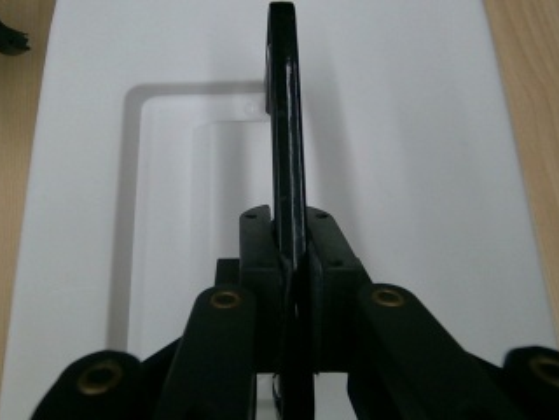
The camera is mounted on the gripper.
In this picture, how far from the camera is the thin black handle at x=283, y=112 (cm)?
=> Estimated at 9.6 cm.
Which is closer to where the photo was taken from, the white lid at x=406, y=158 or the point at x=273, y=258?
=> It's the point at x=273, y=258.
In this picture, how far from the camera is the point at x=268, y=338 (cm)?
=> It's about 7.8 cm away.
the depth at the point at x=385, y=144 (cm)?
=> About 19.0 cm.
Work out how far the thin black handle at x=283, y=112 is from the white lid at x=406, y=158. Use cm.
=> Straight line: 11.0 cm.
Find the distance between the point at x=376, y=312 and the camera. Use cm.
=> 7.0 cm from the camera.
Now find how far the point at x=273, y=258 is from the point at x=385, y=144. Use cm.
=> Roughly 12.8 cm.
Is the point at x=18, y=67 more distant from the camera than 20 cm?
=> yes
